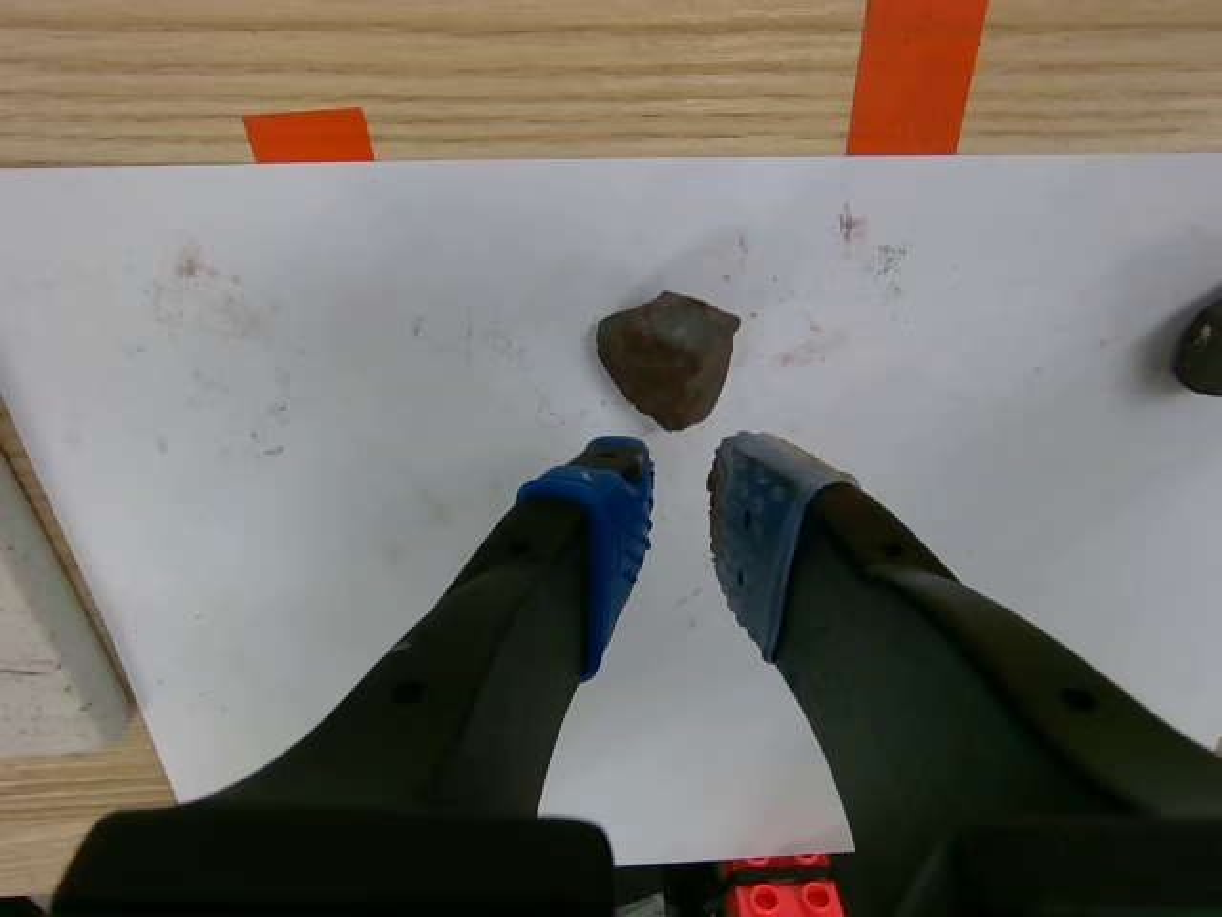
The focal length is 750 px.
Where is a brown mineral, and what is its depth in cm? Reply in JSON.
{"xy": [667, 356], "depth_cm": 12.9}
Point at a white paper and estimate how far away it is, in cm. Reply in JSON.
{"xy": [289, 383], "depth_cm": 14.6}
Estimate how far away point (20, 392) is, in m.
0.144
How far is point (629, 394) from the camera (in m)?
0.144
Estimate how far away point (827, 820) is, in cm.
22.9
